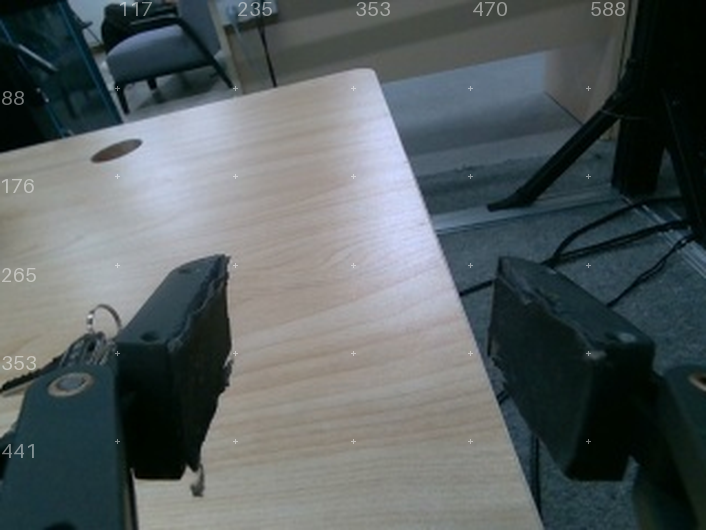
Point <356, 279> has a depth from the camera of 8 in.
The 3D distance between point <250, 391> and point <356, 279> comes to 3 in.
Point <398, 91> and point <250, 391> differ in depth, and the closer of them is point <250, 391>.
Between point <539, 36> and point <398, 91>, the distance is 22 in.
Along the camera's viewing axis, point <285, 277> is 9 in out.
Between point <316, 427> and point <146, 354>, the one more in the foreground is point <146, 354>.
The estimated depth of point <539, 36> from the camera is 50 in.
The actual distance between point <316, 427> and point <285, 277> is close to 3 in.
